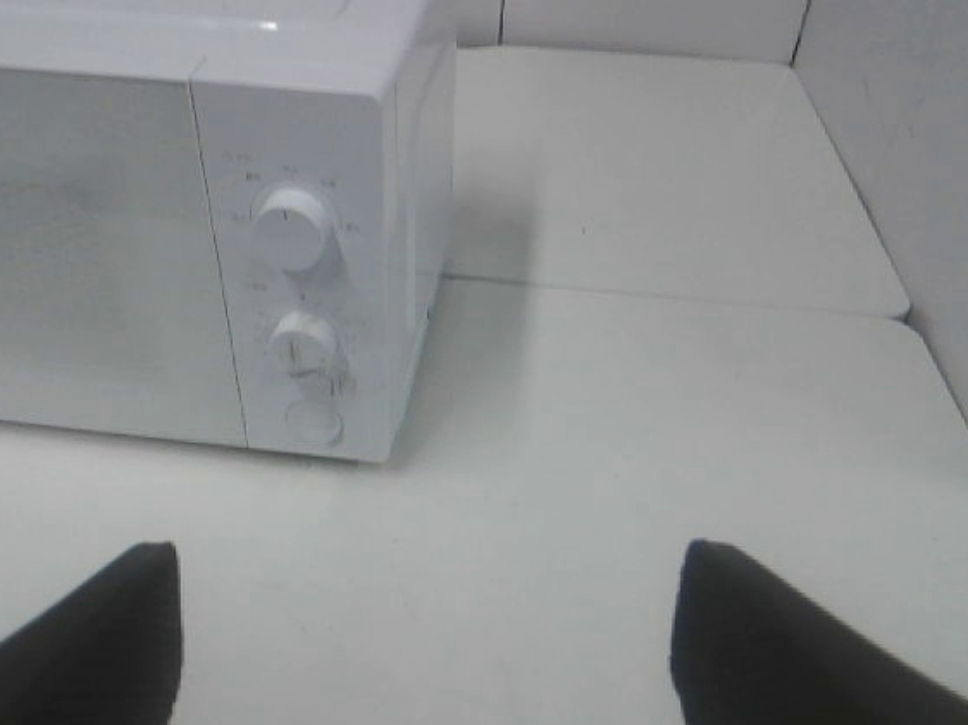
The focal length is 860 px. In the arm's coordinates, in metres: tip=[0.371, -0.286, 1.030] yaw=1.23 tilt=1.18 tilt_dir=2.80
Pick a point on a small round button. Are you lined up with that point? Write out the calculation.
Small round button: pixel (316, 422)
Going straight down, the gripper lands: below the picture
Gap right in the picture ≈ -0.060 m
Gap up in the picture ≈ 0.302 m
Picture right, in the arm's axes = (cos(yaw), sin(yaw)) = (cos(1.23), sin(1.23)) = (0.334, 0.942)
Picture up, in the arm's axes = (-sin(yaw), cos(yaw)) = (-0.942, 0.334)
Move = gap right × picture right + gap up × picture up = -0.060 × (0.334, 0.942) + 0.302 × (-0.942, 0.334) = (-0.305, 0.044) m
Target = tip + move = (0.371, -0.286) + (-0.305, 0.044) = (0.066, -0.242) m
Length of the move = √((-0.305)² + 0.044²) = 0.308 m
Lined up (within 0.02 m)? 0.308 ≥ 0.02, so no
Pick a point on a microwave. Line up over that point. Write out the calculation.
Microwave: pixel (162, 214)
Going straight down, the gripper lands: below the picture
Gap right in the picture ≈ -0.132 m
Gap up in the picture ≈ 0.325 m
Picture right, in the arm's axes = (cos(yaw), sin(yaw)) = (cos(1.23), sin(1.23)) = (0.334, 0.942)
Picture up, in the arm's axes = (-sin(yaw), cos(yaw)) = (-0.942, 0.334)
Move = gap right × picture right + gap up × picture up = -0.132 × (0.334, 0.942) + 0.325 × (-0.942, 0.334) = (-0.350, -0.016) m
Target = tip + move = (0.371, -0.286) + (-0.350, -0.016) = (0.021, -0.302) m
Length of the move = √((-0.350)² + (-0.016)²) = 0.350 m
Lined up before moving (within 0.02 m)? 0.350 ≥ 0.02, so no
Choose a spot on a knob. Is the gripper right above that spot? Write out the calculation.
Knob: pixel (293, 223)
Going straight down, the gripper lands: below the picture
Gap right in the picture ≈ -0.060 m
Gap up in the picture ≈ 0.298 m
Picture right, in the arm's axes = (cos(yaw), sin(yaw)) = (cos(1.23), sin(1.23)) = (0.334, 0.942)
Picture up, in the arm's axes = (-sin(yaw), cos(yaw)) = (-0.942, 0.334)
Move = gap right × picture right + gap up × picture up = -0.060 × (0.334, 0.942) + 0.298 × (-0.942, 0.334) = (-0.301, 0.043) m
Target = tip + move = (0.371, -0.286) + (-0.301, 0.043) = (0.070, -0.243) m
Length of the move = √((-0.301)² + 0.043²) = 0.304 m
Lined up (within 0.02 m)? 0.304 ≥ 0.02, so no
